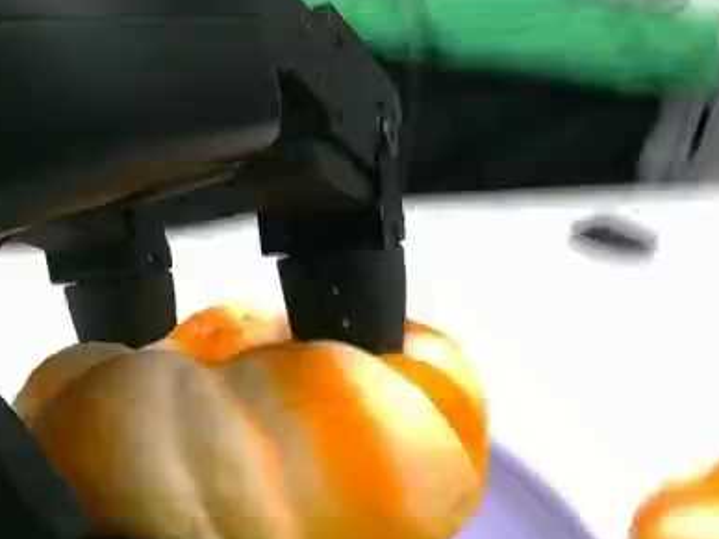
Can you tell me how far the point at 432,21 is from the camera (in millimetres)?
728

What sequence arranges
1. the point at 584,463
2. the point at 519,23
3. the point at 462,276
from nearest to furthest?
the point at 584,463
the point at 462,276
the point at 519,23

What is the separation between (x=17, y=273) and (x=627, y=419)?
1.100 feet

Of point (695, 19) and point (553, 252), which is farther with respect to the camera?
point (695, 19)

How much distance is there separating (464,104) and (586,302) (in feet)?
1.13

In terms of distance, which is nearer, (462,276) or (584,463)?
(584,463)

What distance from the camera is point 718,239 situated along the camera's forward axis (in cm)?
54.4

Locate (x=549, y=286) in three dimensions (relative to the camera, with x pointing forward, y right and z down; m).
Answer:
(0.450, 0.113, 0.011)

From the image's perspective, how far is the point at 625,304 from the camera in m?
0.44

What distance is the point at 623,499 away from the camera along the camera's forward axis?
0.28 m

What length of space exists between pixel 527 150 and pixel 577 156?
5.4 centimetres

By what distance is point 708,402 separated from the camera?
348 millimetres

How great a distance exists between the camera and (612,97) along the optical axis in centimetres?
75.2

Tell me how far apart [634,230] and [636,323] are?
0.15 m

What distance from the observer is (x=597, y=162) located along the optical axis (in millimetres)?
775

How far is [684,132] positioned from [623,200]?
0.22 meters

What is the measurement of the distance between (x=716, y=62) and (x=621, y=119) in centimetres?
9.8

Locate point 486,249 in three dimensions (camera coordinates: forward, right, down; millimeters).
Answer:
(496, 83, -12)

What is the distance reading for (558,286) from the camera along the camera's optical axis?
451 mm

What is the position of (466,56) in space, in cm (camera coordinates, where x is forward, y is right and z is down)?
(71.1, 9.7, -19.7)

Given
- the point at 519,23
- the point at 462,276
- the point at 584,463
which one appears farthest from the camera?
the point at 519,23

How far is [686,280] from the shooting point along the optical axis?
0.47 m

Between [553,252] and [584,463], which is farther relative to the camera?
[553,252]
